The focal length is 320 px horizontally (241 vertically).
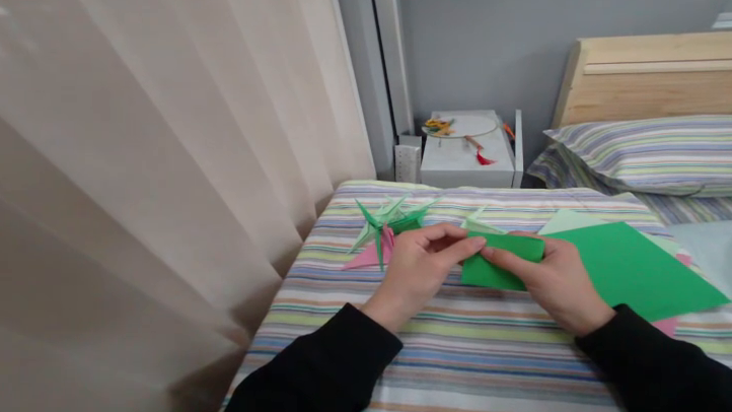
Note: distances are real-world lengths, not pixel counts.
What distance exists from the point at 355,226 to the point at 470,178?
0.41m

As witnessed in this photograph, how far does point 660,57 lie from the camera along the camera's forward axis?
784mm

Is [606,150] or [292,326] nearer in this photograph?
[292,326]

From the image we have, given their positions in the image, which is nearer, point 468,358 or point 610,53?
point 468,358

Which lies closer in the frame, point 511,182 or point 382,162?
point 511,182

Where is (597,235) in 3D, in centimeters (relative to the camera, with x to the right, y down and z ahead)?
(30.4, 5.2, 39.8)

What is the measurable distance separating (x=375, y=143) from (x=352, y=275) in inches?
21.48

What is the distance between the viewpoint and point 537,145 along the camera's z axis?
119.8 centimetres

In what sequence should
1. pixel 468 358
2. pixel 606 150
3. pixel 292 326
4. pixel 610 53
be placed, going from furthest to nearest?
pixel 610 53 → pixel 606 150 → pixel 292 326 → pixel 468 358

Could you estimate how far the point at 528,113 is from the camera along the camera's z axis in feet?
3.66

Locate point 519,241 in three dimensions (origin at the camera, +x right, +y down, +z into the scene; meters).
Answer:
(0.148, 0.045, 0.303)

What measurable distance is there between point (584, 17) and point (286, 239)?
4.307 ft

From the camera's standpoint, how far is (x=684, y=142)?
0.67m

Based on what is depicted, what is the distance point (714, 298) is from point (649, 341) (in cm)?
13.3

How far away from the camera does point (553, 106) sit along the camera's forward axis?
1068mm

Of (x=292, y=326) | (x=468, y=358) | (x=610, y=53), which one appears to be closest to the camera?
(x=468, y=358)

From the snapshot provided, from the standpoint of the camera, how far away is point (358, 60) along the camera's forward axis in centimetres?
66.3

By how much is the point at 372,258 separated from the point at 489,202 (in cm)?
20.9

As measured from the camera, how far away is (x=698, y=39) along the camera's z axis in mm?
754

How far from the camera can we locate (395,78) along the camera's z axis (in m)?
0.84

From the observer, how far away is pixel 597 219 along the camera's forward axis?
1.398ft

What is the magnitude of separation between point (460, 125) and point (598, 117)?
461 mm

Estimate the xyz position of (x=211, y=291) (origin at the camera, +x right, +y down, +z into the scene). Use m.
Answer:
(-0.135, 0.098, 0.332)
